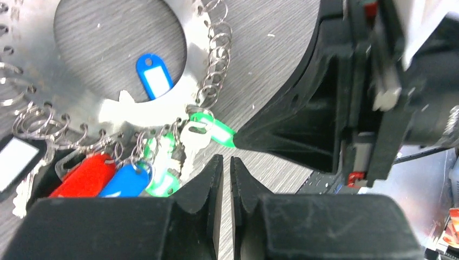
Approaching the green tag at <222, 132> to sweep it over to the red tag at <86, 180>: come at it from the left or right, in camera terms?

right

Someone named the side of the metal key at <195, 140> that the black-tagged key at <23, 151> is on and got it right. Which side did they name, left or right?

left

Judged from the camera's view, is the sentence 'the blue tag at <152, 69> is not on the gripper's right' true or false?

true

A caption banner slides in from one edge of the photo. From which edge, bottom or top, must it come to cover the blue tag at <152, 69> before the green tag at <222, 132>?

top

In a sideways sweep starting at the far left edge of the camera view, does the gripper line up with the black-tagged key at <23, 151> before or after its current spot?

before

Starting a slow upward pan at the bottom of the picture, which would a viewer see before the other: the blue tag at <152, 69> or the green tag at <222, 132>?

the green tag

